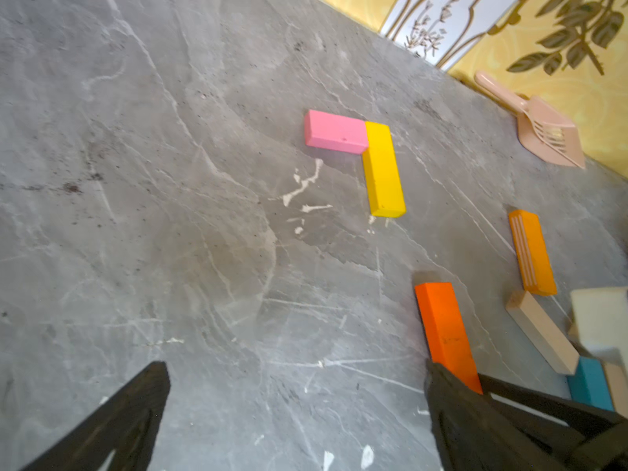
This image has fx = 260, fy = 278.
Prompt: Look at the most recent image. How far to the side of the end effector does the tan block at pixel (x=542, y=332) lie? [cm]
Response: right by 24

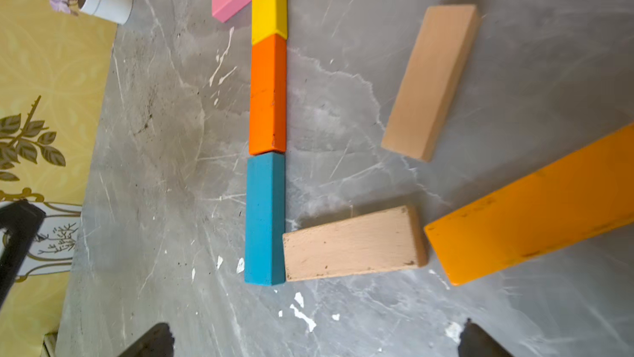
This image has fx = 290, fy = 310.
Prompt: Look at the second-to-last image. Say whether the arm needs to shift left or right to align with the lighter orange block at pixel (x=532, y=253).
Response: right

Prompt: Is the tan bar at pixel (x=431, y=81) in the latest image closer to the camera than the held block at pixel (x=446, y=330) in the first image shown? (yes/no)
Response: yes

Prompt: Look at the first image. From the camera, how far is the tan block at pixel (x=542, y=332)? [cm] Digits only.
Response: 25

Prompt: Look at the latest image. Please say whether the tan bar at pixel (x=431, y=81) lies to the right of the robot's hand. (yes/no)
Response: yes

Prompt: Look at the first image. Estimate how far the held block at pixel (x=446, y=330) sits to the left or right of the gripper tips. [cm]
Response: right by 12

